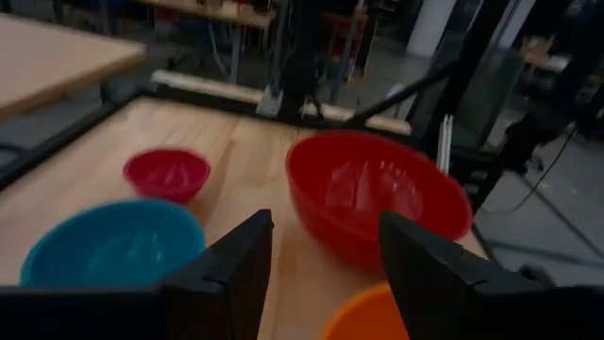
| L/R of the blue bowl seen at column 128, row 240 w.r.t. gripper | left |
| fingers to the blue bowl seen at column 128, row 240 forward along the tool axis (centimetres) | 21 |
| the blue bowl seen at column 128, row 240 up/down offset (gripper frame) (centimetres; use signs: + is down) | 14 |
